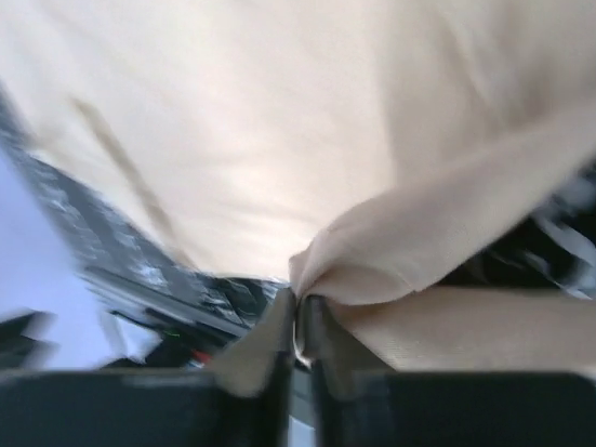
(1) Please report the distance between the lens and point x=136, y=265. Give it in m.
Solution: 0.572 meters
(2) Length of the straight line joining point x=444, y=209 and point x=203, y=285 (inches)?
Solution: 12.9 inches
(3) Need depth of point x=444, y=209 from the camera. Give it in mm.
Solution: 204 millimeters
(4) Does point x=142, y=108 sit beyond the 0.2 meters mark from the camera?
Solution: yes
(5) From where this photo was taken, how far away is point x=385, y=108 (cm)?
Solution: 20.9 centimeters
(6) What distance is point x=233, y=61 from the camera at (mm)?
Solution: 251 millimeters
